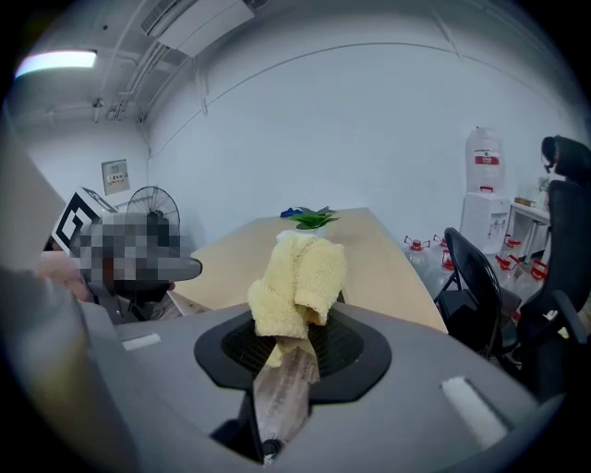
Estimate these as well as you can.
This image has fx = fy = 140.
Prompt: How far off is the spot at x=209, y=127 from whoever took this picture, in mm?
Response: 1179 mm.

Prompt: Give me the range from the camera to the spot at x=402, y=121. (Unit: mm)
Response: 691 mm.

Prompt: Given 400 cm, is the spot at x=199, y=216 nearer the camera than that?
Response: Yes.

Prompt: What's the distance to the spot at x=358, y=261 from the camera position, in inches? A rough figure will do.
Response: 15 in.

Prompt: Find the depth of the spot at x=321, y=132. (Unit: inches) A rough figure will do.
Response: 36 in.

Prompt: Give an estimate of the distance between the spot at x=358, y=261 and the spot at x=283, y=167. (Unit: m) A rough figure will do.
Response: 1.01 m.

